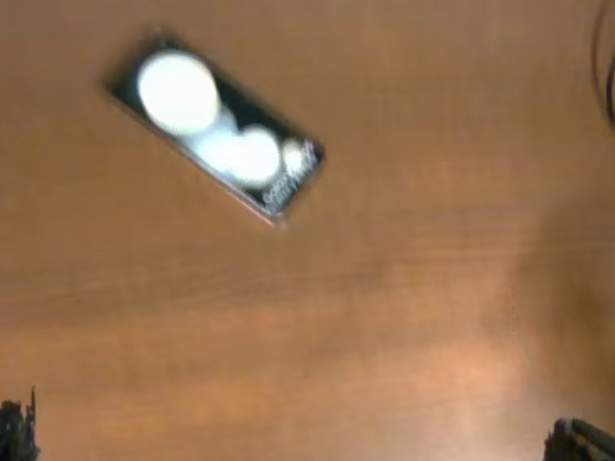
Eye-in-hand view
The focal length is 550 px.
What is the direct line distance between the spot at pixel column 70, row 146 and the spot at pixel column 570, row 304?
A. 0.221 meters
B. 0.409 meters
B
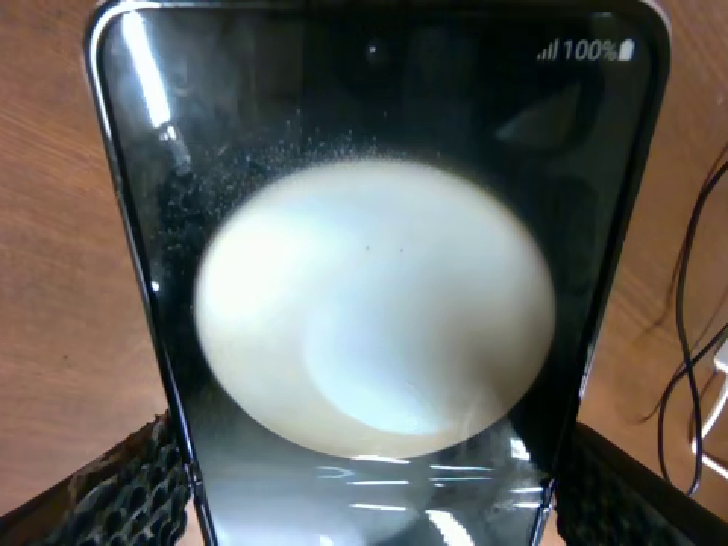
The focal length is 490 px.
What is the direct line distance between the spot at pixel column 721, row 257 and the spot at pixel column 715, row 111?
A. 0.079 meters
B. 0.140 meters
B
